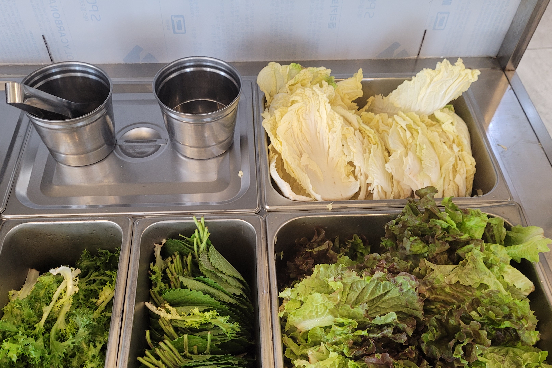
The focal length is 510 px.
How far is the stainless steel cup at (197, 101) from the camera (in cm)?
70.5
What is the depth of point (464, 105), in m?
0.724
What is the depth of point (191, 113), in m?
0.662
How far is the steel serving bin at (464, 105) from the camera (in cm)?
78.6
